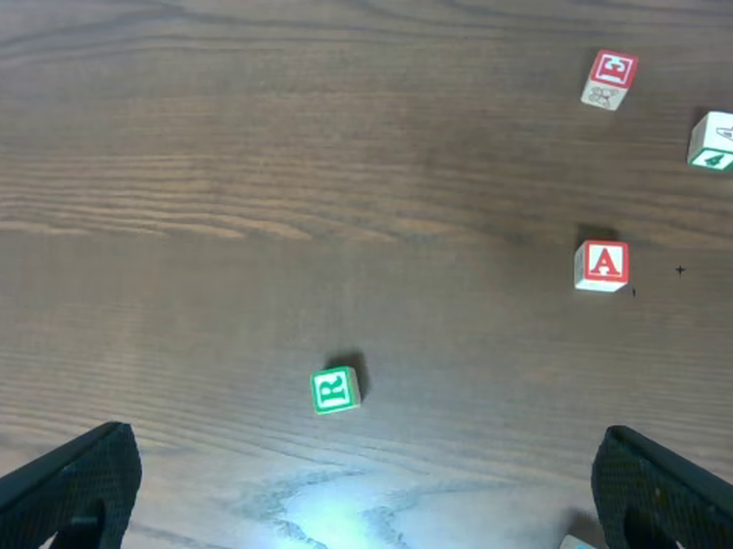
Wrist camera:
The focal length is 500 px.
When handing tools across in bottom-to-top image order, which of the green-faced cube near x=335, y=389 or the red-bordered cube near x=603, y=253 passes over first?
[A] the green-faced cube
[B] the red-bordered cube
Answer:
A
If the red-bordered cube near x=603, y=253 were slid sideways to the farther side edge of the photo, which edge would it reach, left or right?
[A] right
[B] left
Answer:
B
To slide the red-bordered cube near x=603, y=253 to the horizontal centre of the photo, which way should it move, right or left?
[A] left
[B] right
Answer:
A
